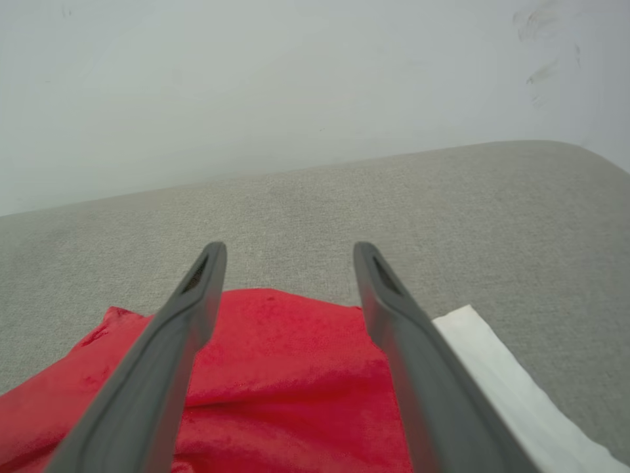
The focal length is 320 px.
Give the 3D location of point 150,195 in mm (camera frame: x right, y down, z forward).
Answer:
(-243, -61, 451)

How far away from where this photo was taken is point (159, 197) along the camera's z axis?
44.1 centimetres

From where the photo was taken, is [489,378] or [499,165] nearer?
[489,378]

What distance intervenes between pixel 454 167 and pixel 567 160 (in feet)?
0.418

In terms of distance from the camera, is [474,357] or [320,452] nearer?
[320,452]

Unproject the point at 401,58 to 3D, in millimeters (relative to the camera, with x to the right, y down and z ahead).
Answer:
(139, -290, 527)

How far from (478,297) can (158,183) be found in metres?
0.650

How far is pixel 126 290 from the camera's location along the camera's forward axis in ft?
0.954

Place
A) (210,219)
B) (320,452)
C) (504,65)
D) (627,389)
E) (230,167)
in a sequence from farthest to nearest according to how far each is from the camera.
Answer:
(230,167) → (504,65) → (210,219) → (627,389) → (320,452)

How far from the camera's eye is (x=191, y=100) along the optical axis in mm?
562

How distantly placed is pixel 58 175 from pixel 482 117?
88.0 centimetres

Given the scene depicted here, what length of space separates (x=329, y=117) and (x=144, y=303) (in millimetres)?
454

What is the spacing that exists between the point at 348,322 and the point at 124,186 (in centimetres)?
67.0

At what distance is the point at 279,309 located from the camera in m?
0.222

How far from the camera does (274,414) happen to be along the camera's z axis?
7.09 inches

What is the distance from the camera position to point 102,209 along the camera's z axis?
439 millimetres

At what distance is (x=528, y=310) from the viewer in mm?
236

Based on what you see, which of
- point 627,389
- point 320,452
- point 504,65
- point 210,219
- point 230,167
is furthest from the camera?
point 230,167

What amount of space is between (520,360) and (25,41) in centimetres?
80.7

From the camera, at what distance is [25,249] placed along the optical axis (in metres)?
0.376

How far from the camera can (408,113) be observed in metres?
0.584

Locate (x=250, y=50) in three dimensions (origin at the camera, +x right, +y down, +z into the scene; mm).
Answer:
(-107, -307, 513)

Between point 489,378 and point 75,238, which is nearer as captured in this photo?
point 489,378
